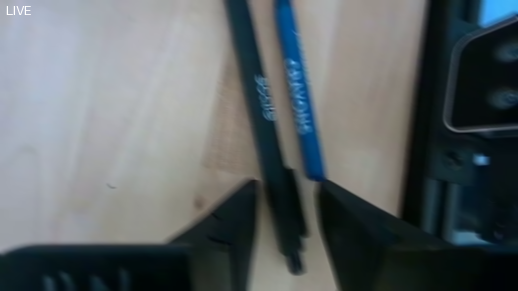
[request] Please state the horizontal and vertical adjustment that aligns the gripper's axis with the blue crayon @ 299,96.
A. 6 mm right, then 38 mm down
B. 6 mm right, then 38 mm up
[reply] B
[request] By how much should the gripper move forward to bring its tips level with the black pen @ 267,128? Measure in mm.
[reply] 6 mm
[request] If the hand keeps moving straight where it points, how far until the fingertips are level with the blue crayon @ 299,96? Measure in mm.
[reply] 15 mm
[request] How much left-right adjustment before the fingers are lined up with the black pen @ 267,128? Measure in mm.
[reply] 8 mm left
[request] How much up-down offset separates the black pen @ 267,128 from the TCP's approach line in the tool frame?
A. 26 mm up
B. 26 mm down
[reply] A
